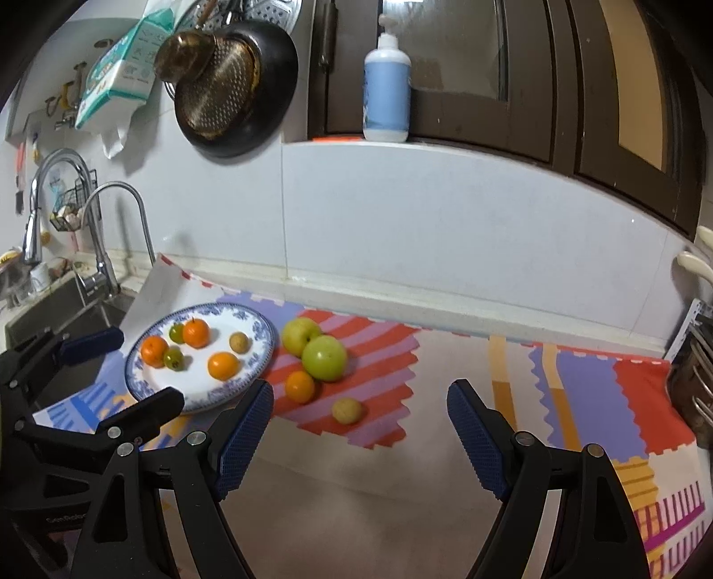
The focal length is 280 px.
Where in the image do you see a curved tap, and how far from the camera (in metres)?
(142, 209), 0.312 metres

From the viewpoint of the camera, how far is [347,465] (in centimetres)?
21.2

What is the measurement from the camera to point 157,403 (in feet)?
0.33

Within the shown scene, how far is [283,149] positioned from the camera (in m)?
0.32

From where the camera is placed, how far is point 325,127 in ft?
1.15

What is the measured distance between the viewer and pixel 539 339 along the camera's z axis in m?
0.34

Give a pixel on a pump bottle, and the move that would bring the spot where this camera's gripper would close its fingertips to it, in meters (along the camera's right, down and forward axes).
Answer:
(387,89), offset (0.030, -0.295, 0.122)

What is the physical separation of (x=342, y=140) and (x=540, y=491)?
14.85 inches

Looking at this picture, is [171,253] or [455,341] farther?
[171,253]

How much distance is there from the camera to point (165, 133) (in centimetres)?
33.1

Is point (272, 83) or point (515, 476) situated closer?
point (515, 476)

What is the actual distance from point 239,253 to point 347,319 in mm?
215

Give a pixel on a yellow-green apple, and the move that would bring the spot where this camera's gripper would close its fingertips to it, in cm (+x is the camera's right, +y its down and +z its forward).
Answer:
(301, 335), offset (-6.9, -0.4, 17.8)

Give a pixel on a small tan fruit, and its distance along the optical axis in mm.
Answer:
(239,342), 315 mm

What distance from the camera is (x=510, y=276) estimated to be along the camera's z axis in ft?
1.06

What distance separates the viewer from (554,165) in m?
0.28

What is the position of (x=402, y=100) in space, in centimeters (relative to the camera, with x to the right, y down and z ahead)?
(5.0, -24.9, 26.1)

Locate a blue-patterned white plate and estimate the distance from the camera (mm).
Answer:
(196, 388), 266 mm

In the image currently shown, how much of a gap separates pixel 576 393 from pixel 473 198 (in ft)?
0.95

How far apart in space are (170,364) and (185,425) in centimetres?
8.8

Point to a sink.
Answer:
(76, 307)

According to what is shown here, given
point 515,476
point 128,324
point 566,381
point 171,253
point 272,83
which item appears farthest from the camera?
point 171,253

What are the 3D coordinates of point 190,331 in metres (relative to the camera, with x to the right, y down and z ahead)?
(-0.223, 0.033, 0.310)
